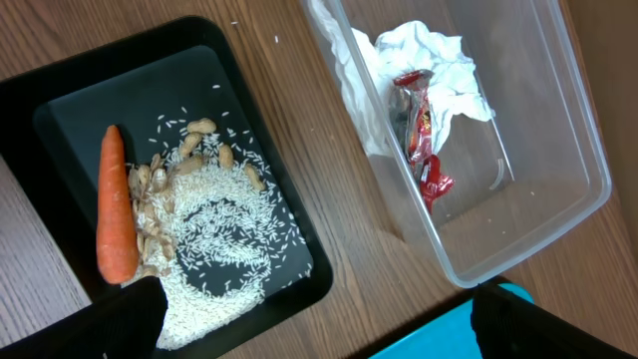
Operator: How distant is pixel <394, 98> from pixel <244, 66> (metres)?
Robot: 0.15
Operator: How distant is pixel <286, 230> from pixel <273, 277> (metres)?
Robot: 0.05
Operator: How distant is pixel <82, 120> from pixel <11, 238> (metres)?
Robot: 0.12
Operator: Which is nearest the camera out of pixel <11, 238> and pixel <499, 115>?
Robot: pixel <11, 238>
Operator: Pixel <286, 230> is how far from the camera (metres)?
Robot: 0.33
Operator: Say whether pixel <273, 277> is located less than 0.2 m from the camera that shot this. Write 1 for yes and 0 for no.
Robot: 0
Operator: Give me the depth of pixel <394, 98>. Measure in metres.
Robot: 0.31
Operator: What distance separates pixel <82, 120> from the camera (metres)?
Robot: 0.28
